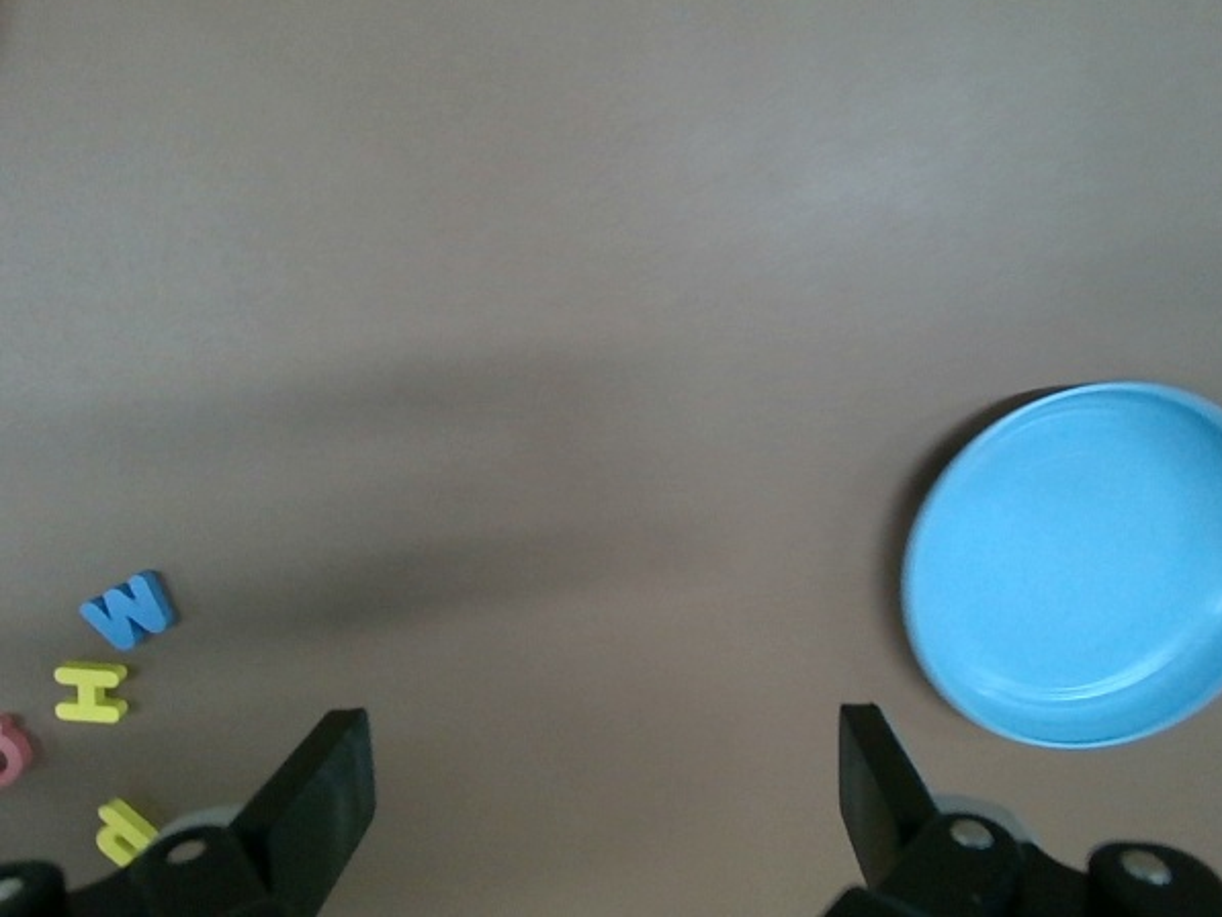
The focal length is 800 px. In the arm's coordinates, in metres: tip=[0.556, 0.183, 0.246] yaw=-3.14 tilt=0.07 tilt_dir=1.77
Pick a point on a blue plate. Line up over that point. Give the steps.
Blue plate: pixel (1098, 557)
Going straight down, the gripper lands at: (627, 459)
Error right in the image ~ 0.251 m
Error up in the image ~ -0.059 m
Image right, in the arm's axes = (cos(yaw), sin(yaw)) = (cos(-3.14), sin(-3.14)) = (-1.000, -0.002)
Image up, in the arm's axes = (-sin(yaw), cos(yaw)) = (0.002, -1.000)
Move = error right * image right + error up * image up = 0.251 * (-1.000, -0.002) + (-0.059) * (0.002, -1.000) = (-0.251, 0.058) m
New position = tip + move = (0.556, 0.183) + (-0.251, 0.058) = (0.305, 0.241) m
Length of the move = sqrt((-0.251)**2 + 0.058**2) = 0.258 m
Already lined up (within 0.02 m)? 0.258 >= 0.02, so no
